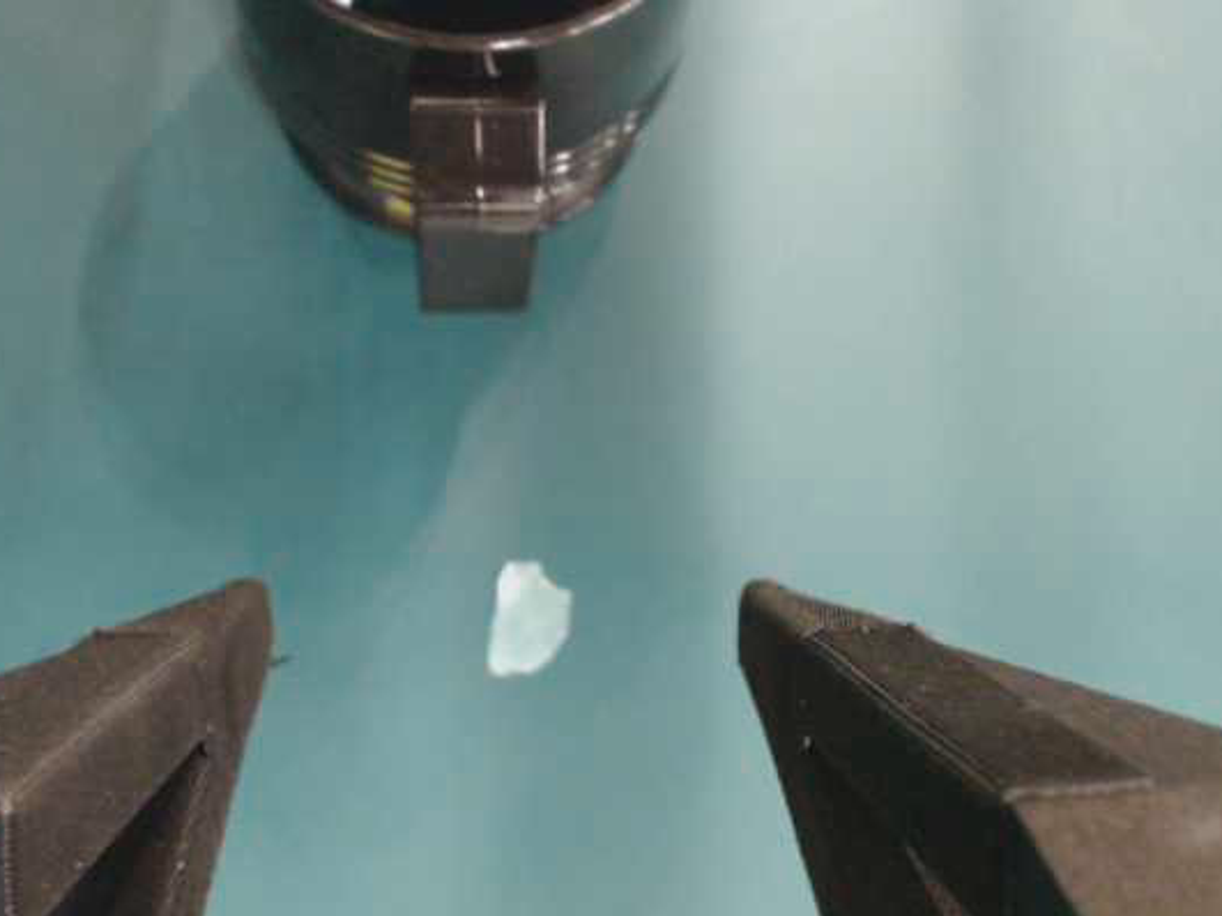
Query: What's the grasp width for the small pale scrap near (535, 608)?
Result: 0.5 in.
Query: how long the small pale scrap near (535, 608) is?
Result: 0.7 in.
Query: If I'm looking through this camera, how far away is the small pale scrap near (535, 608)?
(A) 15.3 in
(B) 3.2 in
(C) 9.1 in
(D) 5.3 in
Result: C
